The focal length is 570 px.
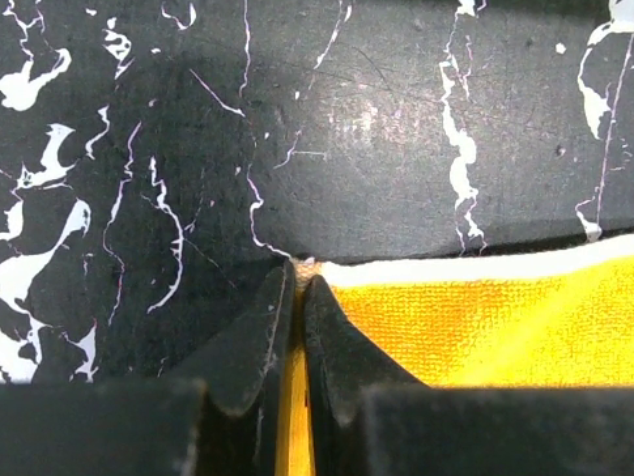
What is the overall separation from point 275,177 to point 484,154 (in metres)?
0.06

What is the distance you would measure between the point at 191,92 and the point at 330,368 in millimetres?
84

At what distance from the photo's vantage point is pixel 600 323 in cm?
15.7

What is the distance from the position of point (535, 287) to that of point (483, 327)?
0.02 meters

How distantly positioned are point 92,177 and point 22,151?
1.8 cm

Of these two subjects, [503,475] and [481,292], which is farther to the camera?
[481,292]

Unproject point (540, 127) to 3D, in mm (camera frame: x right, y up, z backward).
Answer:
(60, 30, -151)

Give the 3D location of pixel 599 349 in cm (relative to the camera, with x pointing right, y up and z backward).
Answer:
(7.9, -3.1, -15.9)

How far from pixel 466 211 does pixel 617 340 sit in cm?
5.7

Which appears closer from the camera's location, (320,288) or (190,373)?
(190,373)

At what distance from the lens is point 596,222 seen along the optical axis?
0.16 metres

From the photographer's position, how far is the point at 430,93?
0.480 feet

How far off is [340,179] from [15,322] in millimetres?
93

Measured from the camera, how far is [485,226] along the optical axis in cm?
15.5

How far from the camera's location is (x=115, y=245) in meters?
0.14

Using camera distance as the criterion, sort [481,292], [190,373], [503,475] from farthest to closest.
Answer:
[481,292] > [190,373] > [503,475]

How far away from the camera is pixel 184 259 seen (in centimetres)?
14.7

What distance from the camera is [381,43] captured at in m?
0.14

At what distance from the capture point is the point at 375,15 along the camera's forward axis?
14.1 cm

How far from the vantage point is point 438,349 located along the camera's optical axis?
15.5 cm

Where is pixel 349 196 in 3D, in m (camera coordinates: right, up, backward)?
(0.009, 0.011, -0.149)

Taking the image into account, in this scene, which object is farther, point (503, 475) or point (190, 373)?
point (190, 373)

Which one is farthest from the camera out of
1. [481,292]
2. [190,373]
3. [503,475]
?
[481,292]
